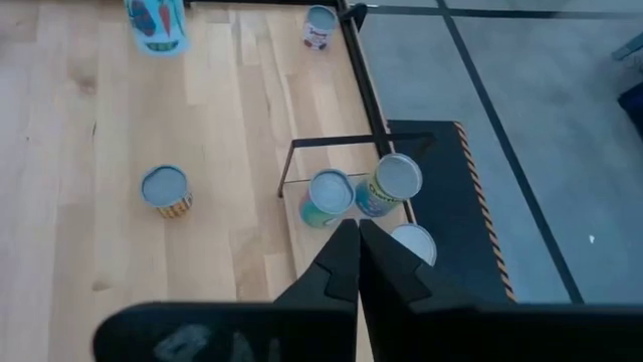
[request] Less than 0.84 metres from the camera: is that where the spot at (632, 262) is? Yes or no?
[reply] no
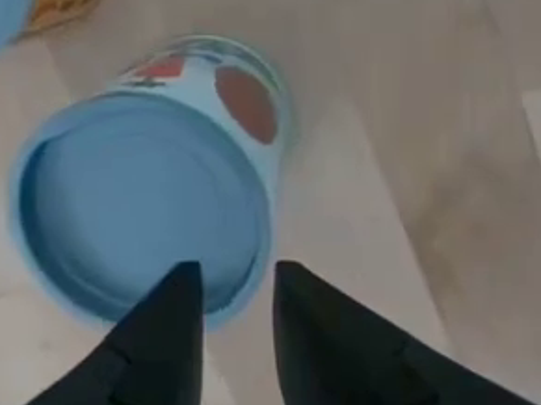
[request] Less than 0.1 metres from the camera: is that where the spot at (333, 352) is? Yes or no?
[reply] yes
